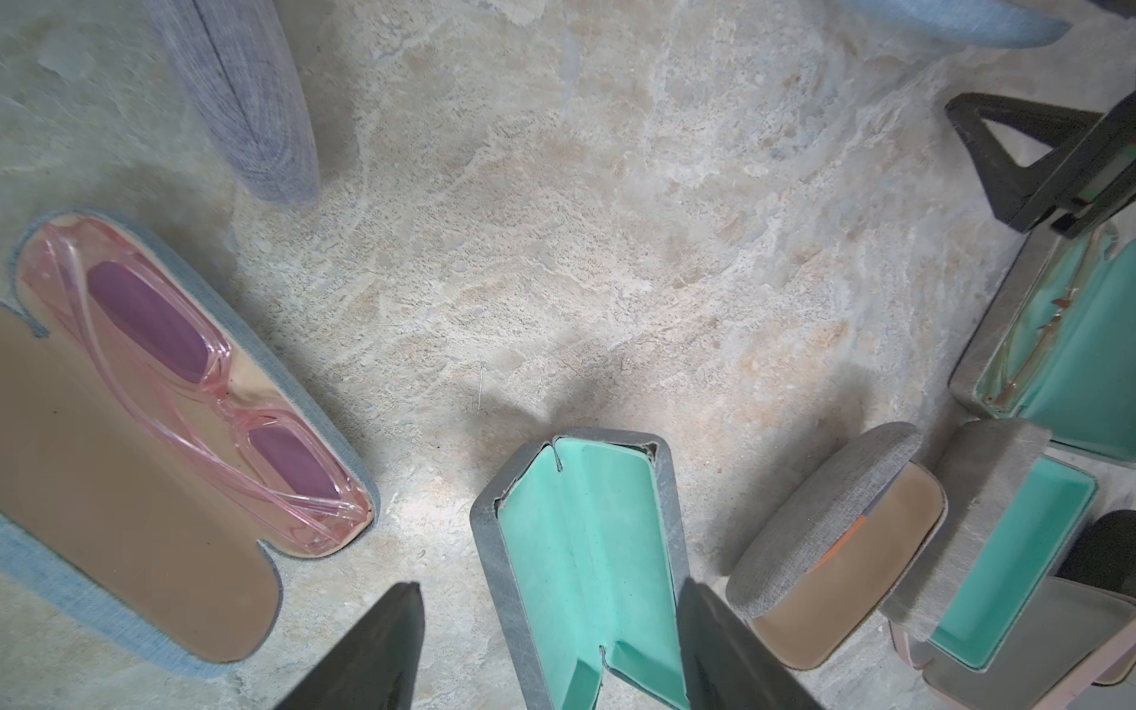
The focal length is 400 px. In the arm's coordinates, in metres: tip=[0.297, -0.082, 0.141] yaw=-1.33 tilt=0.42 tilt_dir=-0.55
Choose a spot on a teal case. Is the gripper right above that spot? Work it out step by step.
Teal case: pixel (584, 554)
Where the gripper would land: (482, 424)
Offset right in the image ≈ 0.057 m
Offset up in the image ≈ -0.080 m
Image right, in the arm's axes = (cos(yaw), sin(yaw)) = (cos(-1.33), sin(-1.33)) = (0.238, -0.971)
Image up, in the arm's axes = (-sin(yaw), cos(yaw)) = (0.971, 0.238)
Move = offset right * image right + offset up * image up = 0.057 * (0.238, -0.971) + (-0.080) * (0.971, 0.238) = (-0.064, -0.074) m
New position = tip + move = (0.297, -0.082) + (-0.064, -0.074) = (0.233, -0.156) m
Distance to move = sqrt((-0.064)^2 + (-0.074)^2) = 0.098 m
Lined up (within 0.02 m)? 0.098 >= 0.02, so no
